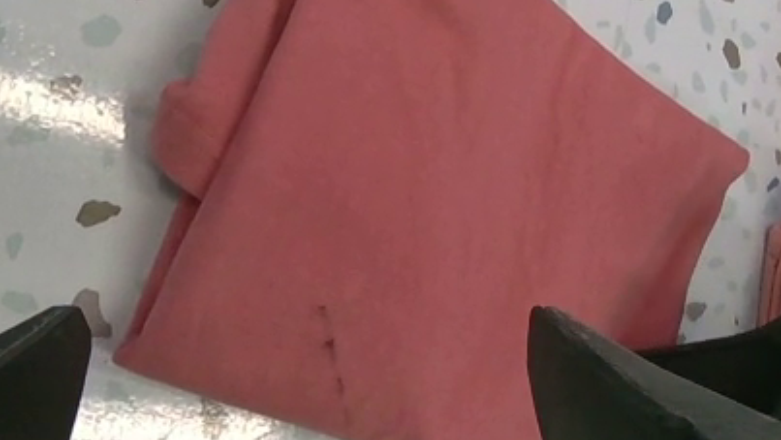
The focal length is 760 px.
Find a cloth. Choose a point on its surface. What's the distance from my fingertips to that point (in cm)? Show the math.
Where the fingertips would meet: pixel (304, 321), depth ≈ 14.8 cm
Cloth: pixel (404, 150), depth ≈ 29.3 cm
Forward = object depth - fingertip depth = 29.3 - 14.8 = 14.5 cm
Right of the fingertips ≈ 3.1 cm
Down from the fingertips ≈ -4.2 cm
Total distance = sqrt(forward^2 + right^2 + down^2) = sqrt(14.5^2 + 3.1^2 + (-4.2)^2) = 15.4 cm
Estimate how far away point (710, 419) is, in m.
0.088
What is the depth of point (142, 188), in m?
0.273
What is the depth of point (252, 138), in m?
0.258
